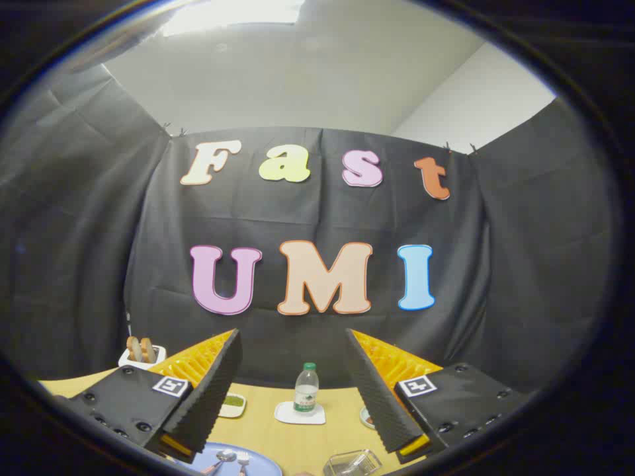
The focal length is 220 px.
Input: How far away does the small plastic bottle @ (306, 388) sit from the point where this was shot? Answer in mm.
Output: 407 millimeters.
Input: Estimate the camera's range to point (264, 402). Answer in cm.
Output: 45.1 centimeters.
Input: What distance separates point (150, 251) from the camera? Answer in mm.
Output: 736 millimeters.
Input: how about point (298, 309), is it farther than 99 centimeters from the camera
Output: No.
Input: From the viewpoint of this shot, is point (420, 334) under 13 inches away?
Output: No.
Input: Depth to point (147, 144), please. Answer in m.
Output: 0.839 meters.
